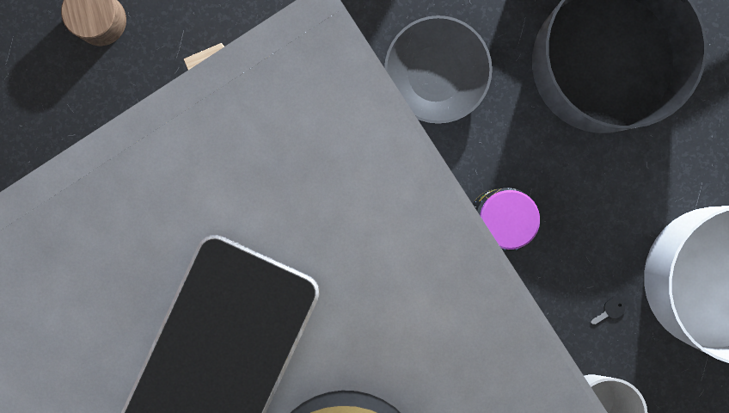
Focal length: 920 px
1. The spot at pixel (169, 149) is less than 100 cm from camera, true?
yep
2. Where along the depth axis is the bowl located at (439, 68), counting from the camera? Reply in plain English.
Estimated at 106.2 cm.
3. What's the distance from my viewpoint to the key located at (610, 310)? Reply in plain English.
Somewhere near 106.4 cm.
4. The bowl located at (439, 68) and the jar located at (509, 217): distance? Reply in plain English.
Around 20.5 cm, point to point.
